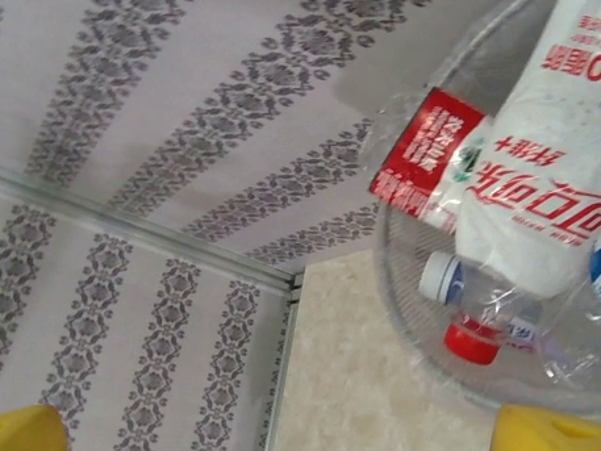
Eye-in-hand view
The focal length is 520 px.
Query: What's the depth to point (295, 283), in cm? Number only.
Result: 103
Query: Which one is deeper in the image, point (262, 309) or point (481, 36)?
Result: point (262, 309)
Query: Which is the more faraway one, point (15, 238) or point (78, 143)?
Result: point (15, 238)
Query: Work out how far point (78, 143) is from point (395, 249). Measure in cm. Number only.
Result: 50
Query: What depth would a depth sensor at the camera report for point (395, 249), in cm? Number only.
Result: 36
